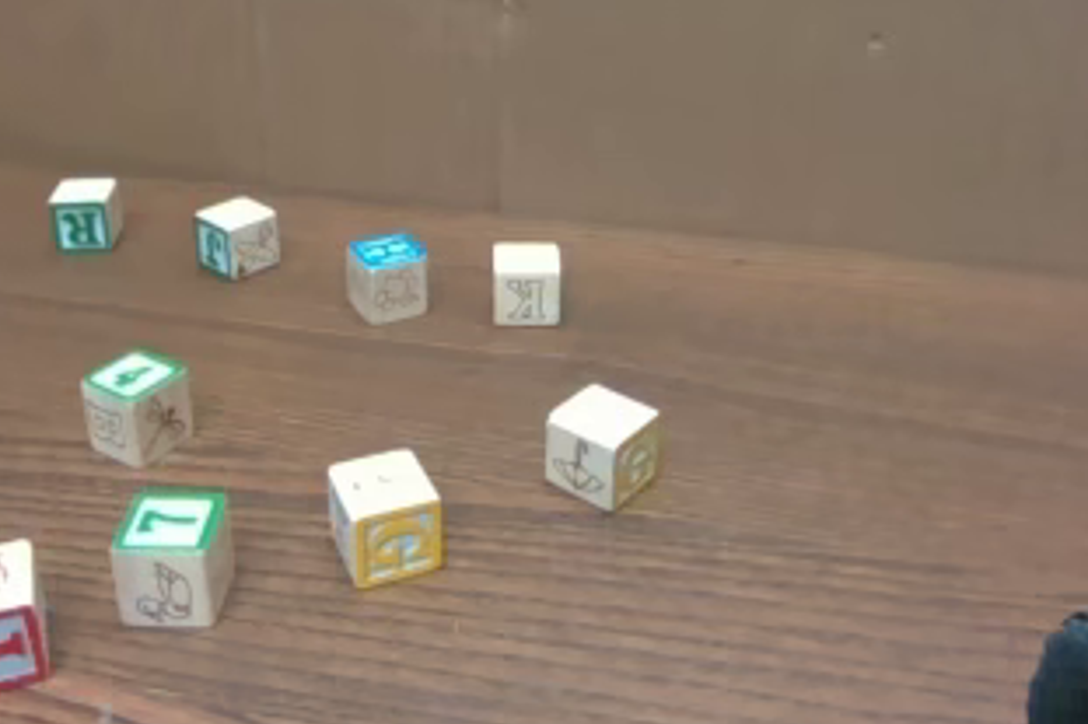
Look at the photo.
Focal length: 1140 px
**Question:** If the white cube at 599,435 were pulled directly toward the pale cube at 173,536, would it move to the right or left in the image? Format: JSON
**Answer:** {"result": "left"}

**Question:** With columns numbered from the left edge, is the column shift that would bring the pale cube at 173,536 to the centre negative or positive? Format: JSON
**Answer:** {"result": "positive"}

